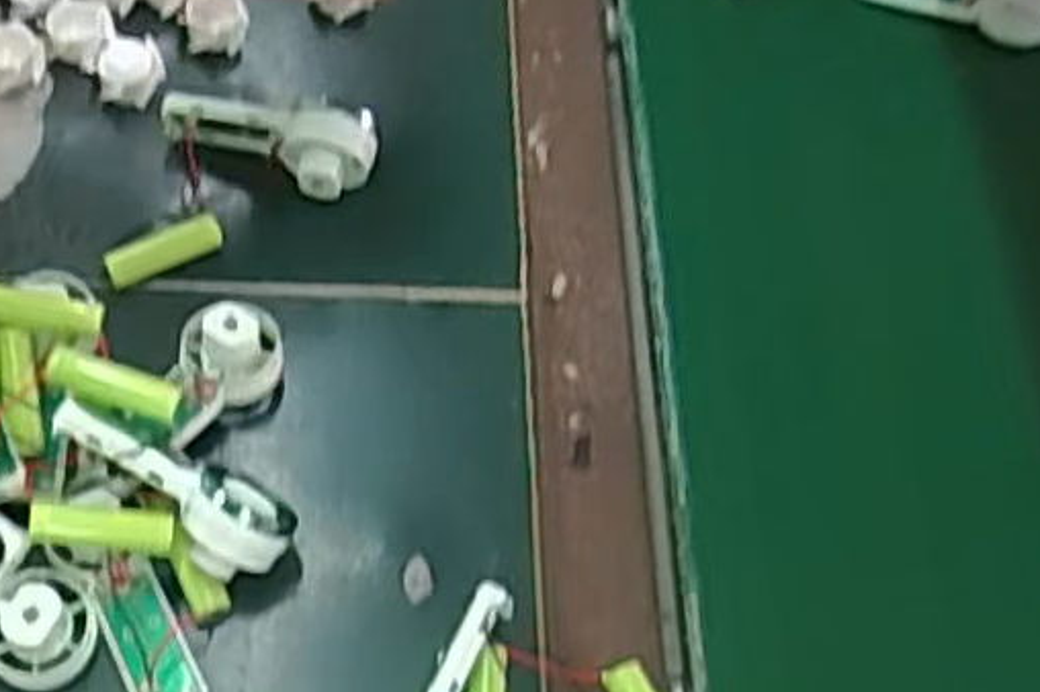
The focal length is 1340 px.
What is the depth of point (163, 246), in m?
0.554
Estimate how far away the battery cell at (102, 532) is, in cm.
47.1
